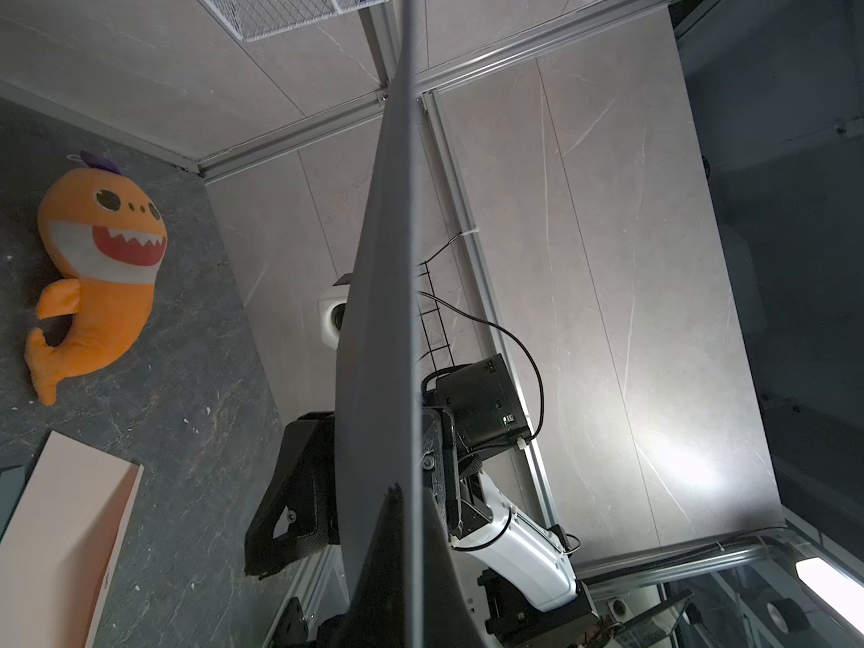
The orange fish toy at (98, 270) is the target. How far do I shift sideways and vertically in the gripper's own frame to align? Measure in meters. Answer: left 0.319 m and down 0.046 m
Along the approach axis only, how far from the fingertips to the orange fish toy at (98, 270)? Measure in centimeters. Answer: about 28.7 cm
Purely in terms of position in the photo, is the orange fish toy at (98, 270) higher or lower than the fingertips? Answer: higher
